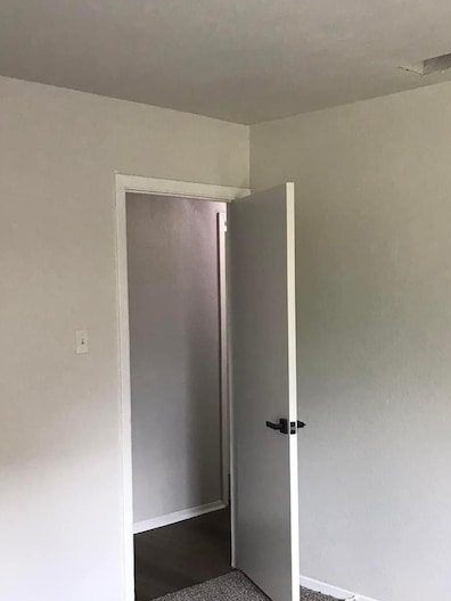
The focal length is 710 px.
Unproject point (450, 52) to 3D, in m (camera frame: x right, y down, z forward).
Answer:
(0.84, -0.91, 2.73)

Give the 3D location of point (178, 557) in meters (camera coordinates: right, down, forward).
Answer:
(-0.27, 1.48, 4.02)

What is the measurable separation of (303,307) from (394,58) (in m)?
1.29

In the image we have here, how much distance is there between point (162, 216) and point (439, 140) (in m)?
2.05

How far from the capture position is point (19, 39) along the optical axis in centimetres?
253

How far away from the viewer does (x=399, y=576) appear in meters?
3.22

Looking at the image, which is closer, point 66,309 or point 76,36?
point 76,36

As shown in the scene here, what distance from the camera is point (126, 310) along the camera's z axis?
3.38m

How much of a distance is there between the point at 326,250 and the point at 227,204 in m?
0.62

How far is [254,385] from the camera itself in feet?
11.6

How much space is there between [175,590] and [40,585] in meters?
0.79

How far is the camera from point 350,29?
2.44 m

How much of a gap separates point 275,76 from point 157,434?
2.50 meters

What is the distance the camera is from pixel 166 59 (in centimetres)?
275

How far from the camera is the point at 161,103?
342 cm

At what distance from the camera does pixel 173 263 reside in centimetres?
473

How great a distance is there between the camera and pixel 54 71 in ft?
9.56

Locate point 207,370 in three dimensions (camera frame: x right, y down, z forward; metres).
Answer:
(-0.12, 0.49, 4.95)

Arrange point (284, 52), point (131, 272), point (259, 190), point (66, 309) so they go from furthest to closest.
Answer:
point (131, 272), point (259, 190), point (66, 309), point (284, 52)

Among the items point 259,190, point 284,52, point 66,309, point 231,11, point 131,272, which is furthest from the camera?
point 131,272

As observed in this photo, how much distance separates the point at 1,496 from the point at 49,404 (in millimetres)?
433

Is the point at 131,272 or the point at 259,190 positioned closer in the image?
the point at 259,190

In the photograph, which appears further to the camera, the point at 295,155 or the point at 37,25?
the point at 295,155
